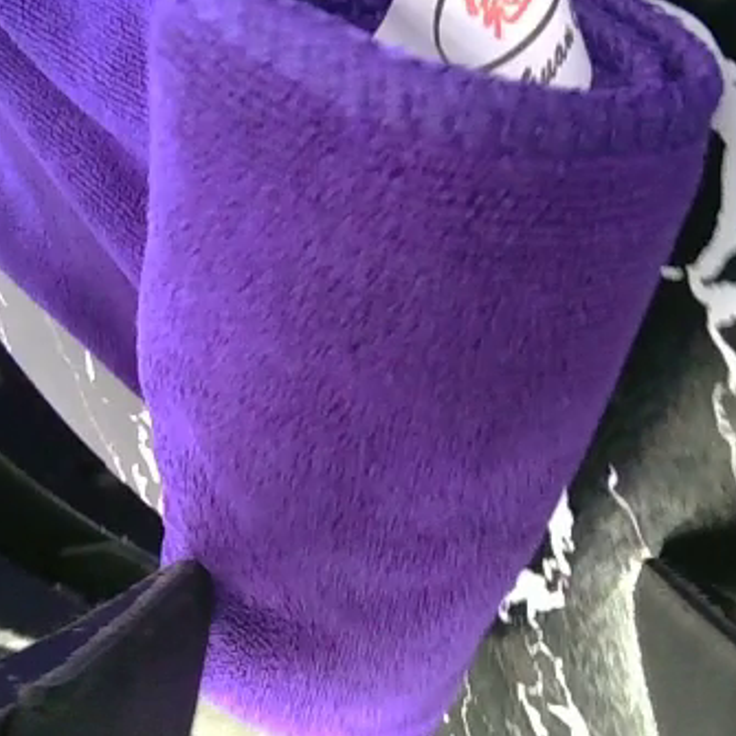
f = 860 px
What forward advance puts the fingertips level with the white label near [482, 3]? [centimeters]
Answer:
0.7 cm
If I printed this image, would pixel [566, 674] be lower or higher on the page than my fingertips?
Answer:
lower
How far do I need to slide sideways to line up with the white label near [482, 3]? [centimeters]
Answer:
right: 0.7 cm
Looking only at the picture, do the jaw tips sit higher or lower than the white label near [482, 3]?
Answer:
lower
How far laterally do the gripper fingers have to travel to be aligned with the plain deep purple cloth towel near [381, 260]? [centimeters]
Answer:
left: 0.3 cm
